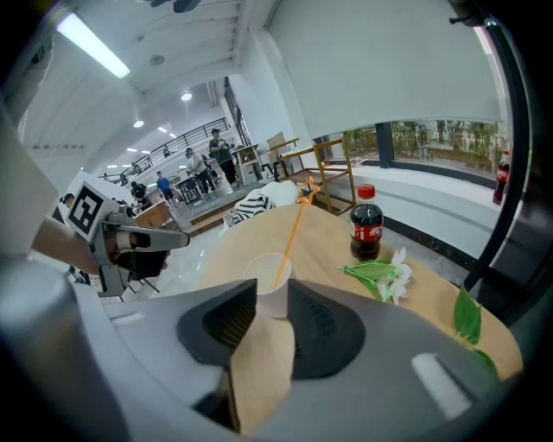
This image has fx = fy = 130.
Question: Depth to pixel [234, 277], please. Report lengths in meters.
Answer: about 0.325 m

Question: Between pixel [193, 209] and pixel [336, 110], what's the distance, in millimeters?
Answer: about 3155 mm

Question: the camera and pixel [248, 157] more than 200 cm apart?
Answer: yep

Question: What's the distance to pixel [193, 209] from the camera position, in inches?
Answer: about 108.4 in

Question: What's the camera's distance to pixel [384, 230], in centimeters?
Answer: about 80.2 cm

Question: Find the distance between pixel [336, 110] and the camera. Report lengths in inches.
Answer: about 36.6 in

